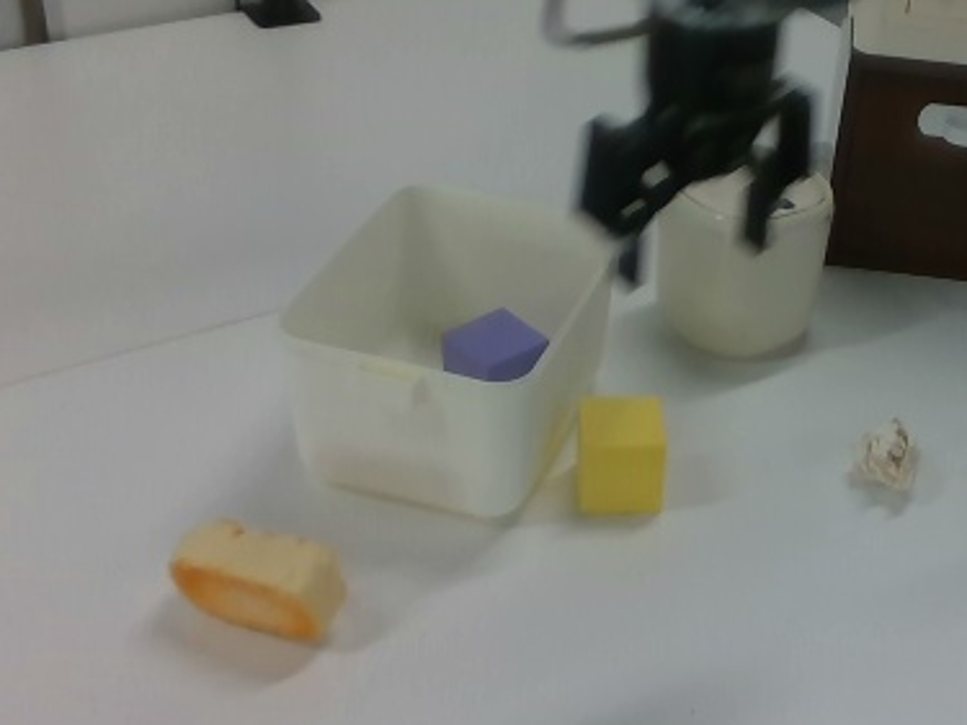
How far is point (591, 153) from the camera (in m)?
0.84
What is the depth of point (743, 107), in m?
0.82
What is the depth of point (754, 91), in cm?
82.2
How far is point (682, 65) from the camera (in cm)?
81.1
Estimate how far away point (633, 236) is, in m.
0.86
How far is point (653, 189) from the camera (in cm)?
85.4
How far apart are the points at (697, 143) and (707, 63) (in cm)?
5.4
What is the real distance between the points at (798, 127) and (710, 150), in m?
0.07
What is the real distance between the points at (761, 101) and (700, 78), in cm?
3.9
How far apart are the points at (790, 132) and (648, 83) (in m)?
0.11
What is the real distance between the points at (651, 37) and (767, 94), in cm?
6.8
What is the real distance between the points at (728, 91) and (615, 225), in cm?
9.6
